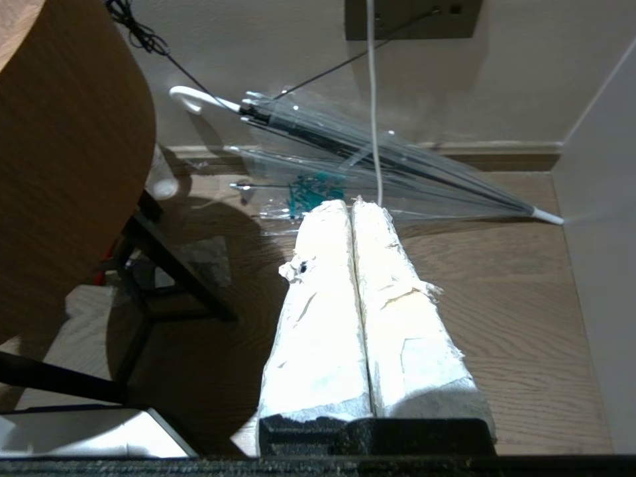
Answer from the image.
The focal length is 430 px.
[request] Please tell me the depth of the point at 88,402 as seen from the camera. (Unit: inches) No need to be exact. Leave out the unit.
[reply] 24
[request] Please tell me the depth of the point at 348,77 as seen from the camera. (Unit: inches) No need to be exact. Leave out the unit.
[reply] 26
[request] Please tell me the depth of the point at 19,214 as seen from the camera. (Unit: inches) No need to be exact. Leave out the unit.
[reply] 10
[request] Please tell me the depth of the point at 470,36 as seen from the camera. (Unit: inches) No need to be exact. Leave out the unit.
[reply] 23
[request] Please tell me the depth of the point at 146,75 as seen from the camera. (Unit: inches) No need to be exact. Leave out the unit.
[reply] 26
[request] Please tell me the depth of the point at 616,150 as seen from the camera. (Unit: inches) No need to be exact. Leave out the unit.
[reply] 24
